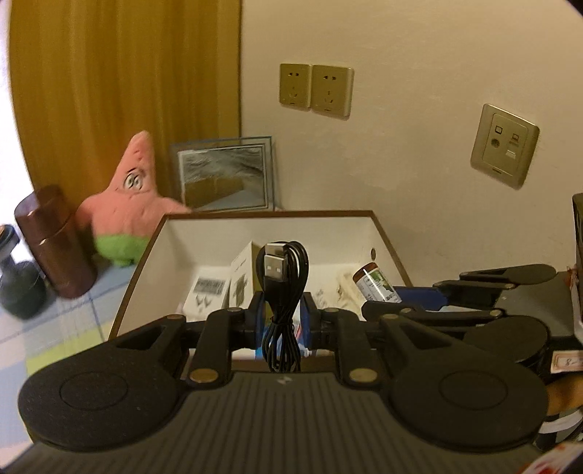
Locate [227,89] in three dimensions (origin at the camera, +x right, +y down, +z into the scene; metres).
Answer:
(-0.130, -0.331, 0.563)

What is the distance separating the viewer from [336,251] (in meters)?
0.47

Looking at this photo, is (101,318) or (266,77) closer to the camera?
(101,318)

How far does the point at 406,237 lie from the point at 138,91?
22.37 inches

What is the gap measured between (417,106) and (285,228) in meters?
0.28

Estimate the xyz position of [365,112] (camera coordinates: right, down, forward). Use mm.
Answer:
(133, -192, 397)

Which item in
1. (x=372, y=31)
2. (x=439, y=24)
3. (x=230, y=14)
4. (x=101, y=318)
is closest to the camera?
(x=439, y=24)

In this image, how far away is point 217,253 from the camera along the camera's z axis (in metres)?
0.46

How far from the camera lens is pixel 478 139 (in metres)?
0.28

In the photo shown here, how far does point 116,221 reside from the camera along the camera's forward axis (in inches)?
15.91

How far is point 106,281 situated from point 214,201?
28.6 centimetres

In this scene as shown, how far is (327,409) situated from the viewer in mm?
49

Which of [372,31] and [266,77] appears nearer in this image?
[372,31]

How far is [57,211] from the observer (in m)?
0.33

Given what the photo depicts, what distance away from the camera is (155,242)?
0.37 meters

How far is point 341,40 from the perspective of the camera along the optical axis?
363 mm

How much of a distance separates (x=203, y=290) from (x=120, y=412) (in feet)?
1.20
